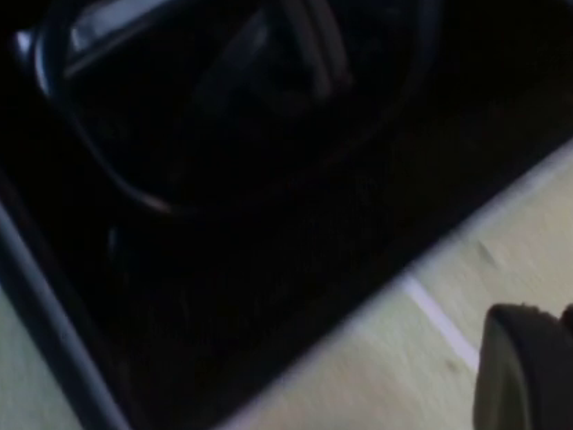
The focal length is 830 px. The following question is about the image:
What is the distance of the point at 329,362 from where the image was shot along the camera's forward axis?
0.140m

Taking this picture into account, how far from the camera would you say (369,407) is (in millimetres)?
141

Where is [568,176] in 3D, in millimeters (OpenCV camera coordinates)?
(53, -7, 162)

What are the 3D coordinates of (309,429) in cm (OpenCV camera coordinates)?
(0.4, 3.5, 13.7)

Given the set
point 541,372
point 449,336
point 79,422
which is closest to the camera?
point 541,372

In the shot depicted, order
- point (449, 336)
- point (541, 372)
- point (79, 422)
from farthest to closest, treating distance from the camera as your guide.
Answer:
point (449, 336) > point (79, 422) > point (541, 372)

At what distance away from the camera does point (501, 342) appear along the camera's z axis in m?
0.105

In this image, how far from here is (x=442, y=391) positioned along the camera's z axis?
145 millimetres

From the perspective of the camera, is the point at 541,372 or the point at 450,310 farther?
the point at 450,310

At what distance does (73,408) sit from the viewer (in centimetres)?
12.8

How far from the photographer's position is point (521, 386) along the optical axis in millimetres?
90

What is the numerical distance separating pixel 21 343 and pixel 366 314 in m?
0.057

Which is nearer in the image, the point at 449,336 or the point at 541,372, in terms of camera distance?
the point at 541,372

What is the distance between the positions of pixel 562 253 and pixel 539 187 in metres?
0.013

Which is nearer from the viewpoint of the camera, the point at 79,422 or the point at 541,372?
the point at 541,372

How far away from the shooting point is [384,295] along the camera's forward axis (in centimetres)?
14.6

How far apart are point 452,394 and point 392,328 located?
0.049 ft

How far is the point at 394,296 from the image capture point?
14.7 centimetres

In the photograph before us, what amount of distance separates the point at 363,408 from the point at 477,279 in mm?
31

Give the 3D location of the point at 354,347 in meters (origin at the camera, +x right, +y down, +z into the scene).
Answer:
(0.011, 0.022, 0.142)

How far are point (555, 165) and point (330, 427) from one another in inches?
2.62

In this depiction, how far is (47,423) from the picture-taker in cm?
12.6
